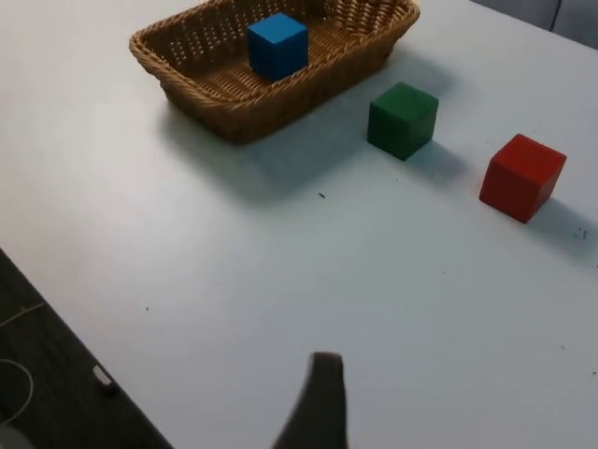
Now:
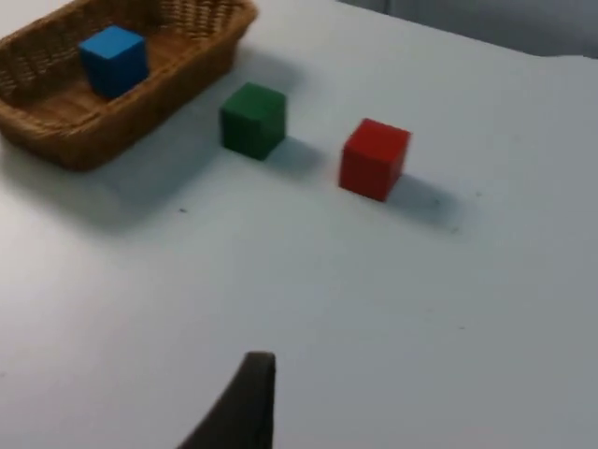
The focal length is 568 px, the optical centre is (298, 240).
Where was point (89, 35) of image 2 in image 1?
[257, 18]
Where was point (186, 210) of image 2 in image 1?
[325, 196]
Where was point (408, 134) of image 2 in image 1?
[563, 157]
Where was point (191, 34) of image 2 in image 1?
[350, 29]
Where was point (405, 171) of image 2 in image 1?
[552, 195]
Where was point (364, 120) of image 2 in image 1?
[518, 135]
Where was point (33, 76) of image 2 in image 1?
[202, 50]
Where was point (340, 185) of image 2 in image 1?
[481, 198]
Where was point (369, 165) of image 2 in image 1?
[517, 181]
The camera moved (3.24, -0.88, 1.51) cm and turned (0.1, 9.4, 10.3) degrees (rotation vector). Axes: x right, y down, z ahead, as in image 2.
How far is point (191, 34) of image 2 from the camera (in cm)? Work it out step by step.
In image 1: (350, 29)
Lens distortion: small
With the camera's turn undone = (350, 29) rotated by (-0.1, -9.4, -10.3) degrees = (218, 32)
Parallax in x = 218 - 191 = 27 px
Pixels from centre = 218 - 298 = -80 px
Depth = (focal length * move right - pixels from centre * move ahead) / parallax = (568 * 3.24 - (-80) * 1.51) / 27 = (1840.32 - (-120.8)) / 27 = 1961.12 / 27 = 72.6 cm
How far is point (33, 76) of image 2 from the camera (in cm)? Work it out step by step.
In image 1: (202, 50)
Lens distortion: small
With the camera's turn undone = (202, 50) rotated by (-0.1, -9.4, -10.3) degrees = (68, 72)
Parallax in x = 68 - 33 = 35 px
Pixels from centre = 68 - 298 = -230 px
Depth = (focal length * move right - pixels from centre * move ahead) / parallax = (568 * 3.24 - (-230) * 1.51) / 35 = (1840.32 - (-347.3)) / 35 = 2187.62 / 35 = 62.5 cm
